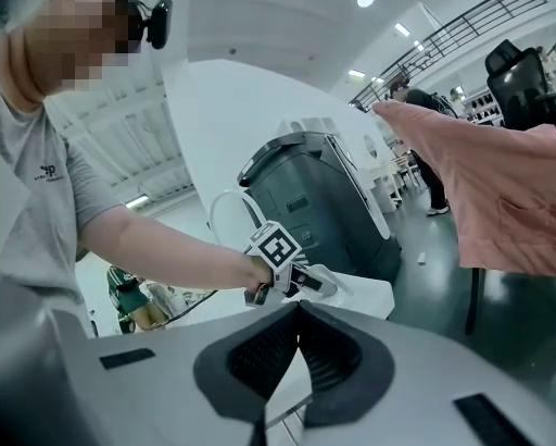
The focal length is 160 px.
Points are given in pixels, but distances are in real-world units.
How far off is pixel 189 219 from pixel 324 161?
430.1 cm

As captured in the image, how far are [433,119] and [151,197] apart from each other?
497.5 cm

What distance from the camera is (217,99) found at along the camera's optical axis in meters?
1.379

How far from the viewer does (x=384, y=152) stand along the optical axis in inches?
131.70

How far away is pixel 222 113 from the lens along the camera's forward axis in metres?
1.360

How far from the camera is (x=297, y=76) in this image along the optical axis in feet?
15.586

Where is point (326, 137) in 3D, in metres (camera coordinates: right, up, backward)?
(0.260, 0.479, -0.827)

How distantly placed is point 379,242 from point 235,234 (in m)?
0.872

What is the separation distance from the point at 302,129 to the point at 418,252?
2.088m

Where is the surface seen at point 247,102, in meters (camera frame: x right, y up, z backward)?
(-0.415, 1.453, -1.746)

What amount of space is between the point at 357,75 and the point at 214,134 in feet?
24.989

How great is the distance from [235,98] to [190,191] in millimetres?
3081

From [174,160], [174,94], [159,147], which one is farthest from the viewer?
[174,160]

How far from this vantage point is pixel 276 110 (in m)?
2.026

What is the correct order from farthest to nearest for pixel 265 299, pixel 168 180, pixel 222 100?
pixel 168 180 > pixel 222 100 > pixel 265 299

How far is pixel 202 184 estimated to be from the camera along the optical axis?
3.291 ft

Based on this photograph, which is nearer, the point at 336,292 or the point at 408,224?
the point at 336,292

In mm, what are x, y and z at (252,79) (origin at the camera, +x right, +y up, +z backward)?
(-432, 2047, -1935)

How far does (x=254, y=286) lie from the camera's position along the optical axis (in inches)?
12.08

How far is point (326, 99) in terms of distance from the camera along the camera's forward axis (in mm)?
2713

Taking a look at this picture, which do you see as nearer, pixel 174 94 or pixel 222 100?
pixel 174 94

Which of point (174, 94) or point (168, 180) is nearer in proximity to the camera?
point (174, 94)

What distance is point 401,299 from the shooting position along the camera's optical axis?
0.717 meters
